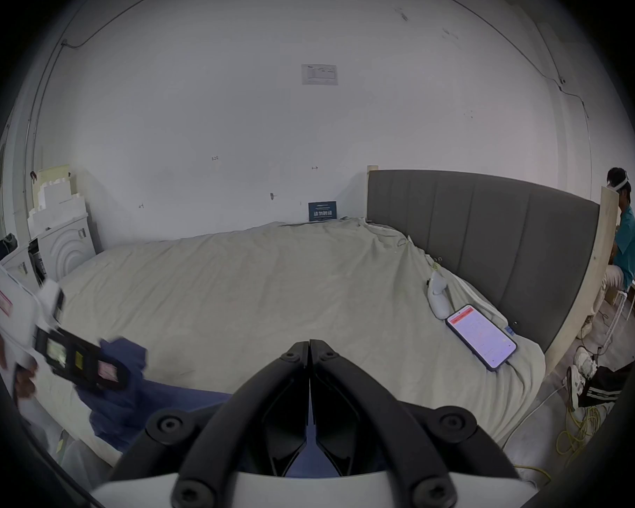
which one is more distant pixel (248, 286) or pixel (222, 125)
pixel (222, 125)

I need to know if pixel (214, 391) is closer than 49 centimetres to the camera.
Yes.

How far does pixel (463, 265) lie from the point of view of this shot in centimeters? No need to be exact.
43

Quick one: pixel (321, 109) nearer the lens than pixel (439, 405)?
No.

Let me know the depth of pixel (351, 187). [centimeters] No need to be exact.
121

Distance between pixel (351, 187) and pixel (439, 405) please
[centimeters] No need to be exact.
120

